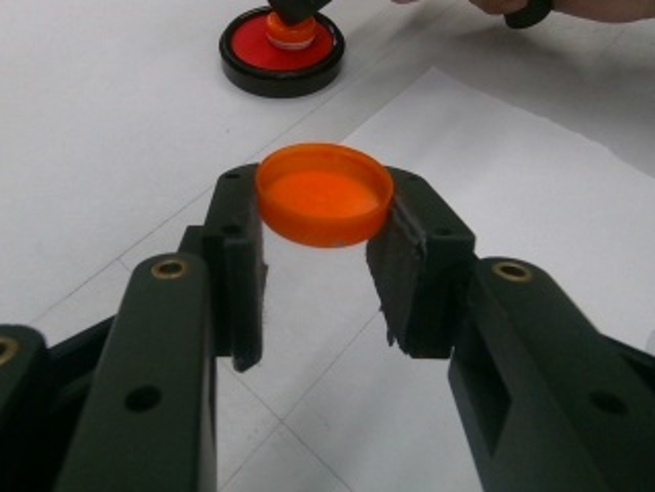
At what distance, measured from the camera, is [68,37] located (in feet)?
0.83

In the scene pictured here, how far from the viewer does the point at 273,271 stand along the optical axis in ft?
0.58

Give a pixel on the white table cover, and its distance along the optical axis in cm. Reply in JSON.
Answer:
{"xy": [7, 154], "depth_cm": 20.0}

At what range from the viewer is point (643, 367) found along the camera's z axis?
7.2 cm

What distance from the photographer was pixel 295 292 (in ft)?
0.57

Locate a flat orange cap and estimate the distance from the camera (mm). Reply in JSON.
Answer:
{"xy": [324, 191], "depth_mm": 109}

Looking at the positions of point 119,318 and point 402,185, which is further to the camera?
point 402,185

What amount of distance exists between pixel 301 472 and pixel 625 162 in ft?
0.68

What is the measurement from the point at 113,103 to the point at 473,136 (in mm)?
186

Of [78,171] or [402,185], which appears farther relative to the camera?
[78,171]

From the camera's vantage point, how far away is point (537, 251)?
19.3cm

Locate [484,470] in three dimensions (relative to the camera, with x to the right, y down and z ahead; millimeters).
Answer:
(25, 36, 74)

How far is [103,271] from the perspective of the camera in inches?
6.71

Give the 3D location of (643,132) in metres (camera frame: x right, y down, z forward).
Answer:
(0.159, -0.058, 0.239)

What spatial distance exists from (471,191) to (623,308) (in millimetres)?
74

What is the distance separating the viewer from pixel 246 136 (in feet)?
0.71

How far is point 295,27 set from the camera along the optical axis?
0.23 m

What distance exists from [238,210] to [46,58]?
9.13 inches

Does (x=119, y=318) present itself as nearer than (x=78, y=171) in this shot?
Yes
